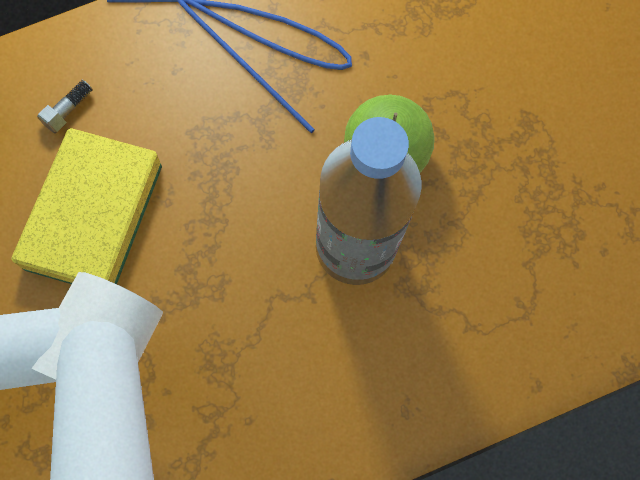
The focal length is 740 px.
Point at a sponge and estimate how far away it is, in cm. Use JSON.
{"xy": [88, 209], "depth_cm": 53.3}
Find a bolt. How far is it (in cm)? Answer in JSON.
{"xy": [64, 107], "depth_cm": 57.1}
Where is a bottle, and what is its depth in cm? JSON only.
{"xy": [366, 202], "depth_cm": 41.5}
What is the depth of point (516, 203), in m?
0.57
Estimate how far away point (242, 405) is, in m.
0.52
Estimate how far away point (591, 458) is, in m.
0.50
